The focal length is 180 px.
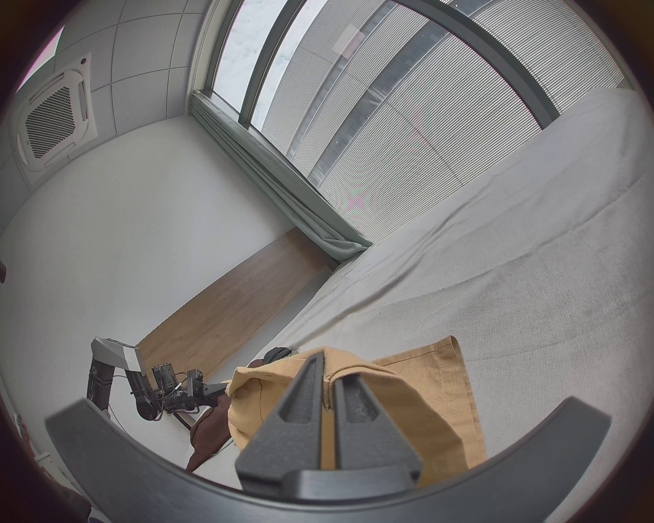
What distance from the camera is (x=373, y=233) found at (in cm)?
115.3

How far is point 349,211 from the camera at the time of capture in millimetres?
1167

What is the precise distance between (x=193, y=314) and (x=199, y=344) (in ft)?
0.555

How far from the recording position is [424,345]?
0.693 ft

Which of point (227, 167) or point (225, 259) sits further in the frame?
point (227, 167)

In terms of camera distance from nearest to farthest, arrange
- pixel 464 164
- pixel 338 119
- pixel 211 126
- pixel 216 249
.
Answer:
1. pixel 464 164
2. pixel 338 119
3. pixel 216 249
4. pixel 211 126

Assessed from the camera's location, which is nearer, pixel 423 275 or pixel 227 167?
pixel 423 275

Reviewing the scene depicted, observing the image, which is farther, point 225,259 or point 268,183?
point 268,183

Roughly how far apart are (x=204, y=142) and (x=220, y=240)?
3.732 ft

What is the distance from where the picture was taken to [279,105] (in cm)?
105.0

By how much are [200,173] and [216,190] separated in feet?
0.800

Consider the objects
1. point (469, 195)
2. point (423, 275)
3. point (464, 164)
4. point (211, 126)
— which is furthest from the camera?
point (211, 126)

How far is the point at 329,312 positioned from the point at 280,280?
0.597 meters

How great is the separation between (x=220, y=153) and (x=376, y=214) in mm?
1501

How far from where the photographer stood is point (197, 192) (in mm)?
1114

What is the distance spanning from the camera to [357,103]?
2.593 feet

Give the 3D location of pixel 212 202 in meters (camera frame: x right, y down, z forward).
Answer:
(-0.850, -0.448, 1.147)

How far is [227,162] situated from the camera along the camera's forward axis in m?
1.337

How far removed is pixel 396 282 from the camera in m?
0.443

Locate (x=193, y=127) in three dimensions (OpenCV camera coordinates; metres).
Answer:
(-1.393, -1.425, 1.299)

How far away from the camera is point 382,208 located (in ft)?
3.393

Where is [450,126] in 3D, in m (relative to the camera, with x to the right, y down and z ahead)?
(0.599, -0.653, 0.606)

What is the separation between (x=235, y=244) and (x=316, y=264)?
60.2cm
